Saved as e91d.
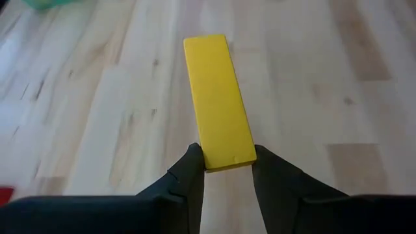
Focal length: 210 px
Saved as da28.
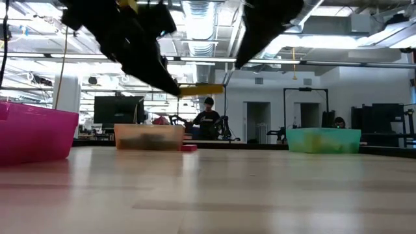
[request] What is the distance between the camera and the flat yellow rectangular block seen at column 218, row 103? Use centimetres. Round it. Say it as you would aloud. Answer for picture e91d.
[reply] Eleven centimetres.
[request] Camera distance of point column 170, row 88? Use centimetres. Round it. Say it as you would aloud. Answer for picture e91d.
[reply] Twenty-six centimetres.
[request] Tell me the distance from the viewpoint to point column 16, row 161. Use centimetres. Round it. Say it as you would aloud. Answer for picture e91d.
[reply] Twenty-three centimetres.
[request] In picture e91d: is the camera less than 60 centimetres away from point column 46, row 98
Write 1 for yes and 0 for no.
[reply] 1
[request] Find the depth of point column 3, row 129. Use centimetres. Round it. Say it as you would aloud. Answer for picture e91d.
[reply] Twenty-five centimetres.
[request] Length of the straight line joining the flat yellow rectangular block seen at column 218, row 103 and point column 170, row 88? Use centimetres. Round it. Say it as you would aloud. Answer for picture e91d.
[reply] Sixteen centimetres.
